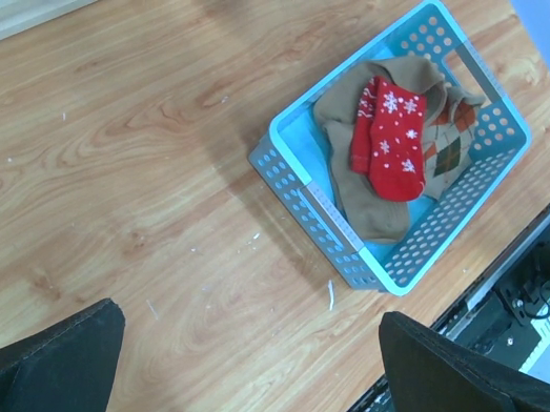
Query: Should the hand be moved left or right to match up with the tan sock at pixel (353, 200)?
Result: right
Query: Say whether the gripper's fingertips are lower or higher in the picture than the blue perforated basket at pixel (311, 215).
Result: lower
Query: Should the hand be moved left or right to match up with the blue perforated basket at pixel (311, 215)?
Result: right
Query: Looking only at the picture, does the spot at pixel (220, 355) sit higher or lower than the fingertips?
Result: lower
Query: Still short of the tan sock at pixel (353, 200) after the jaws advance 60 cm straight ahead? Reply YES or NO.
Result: NO
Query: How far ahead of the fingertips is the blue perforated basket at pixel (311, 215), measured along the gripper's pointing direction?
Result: 248 mm
